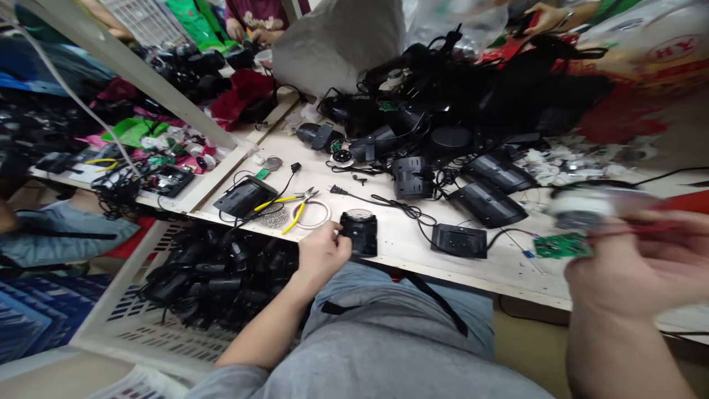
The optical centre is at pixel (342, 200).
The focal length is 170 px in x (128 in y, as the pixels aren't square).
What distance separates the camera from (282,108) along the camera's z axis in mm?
584

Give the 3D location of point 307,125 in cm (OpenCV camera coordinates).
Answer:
(-9.2, -26.0, 45.2)

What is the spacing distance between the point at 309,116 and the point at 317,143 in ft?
0.786

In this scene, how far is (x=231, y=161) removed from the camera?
1.632ft

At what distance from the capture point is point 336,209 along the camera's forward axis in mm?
398

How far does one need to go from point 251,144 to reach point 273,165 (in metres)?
0.127

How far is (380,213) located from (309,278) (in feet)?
0.721

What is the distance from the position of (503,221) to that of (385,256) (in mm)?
217

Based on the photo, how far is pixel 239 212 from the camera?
37.3 cm

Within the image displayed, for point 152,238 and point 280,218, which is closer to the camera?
point 280,218

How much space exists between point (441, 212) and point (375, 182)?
0.171 metres

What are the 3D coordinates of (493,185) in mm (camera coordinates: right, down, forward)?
(275, -38, 314)

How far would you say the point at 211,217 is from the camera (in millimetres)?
442

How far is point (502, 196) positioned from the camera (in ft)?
0.990

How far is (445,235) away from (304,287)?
0.267 metres

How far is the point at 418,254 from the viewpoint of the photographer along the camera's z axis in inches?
13.20

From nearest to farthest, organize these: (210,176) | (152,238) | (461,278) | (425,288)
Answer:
(461,278), (425,288), (210,176), (152,238)

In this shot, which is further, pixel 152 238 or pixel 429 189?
pixel 152 238

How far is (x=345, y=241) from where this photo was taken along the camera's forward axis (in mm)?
293

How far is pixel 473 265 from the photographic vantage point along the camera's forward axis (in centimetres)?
31.9

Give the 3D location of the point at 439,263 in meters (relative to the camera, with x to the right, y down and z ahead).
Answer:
(0.184, 0.156, 0.324)

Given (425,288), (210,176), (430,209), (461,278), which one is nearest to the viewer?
(461,278)

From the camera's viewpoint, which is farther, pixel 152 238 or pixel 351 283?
pixel 152 238
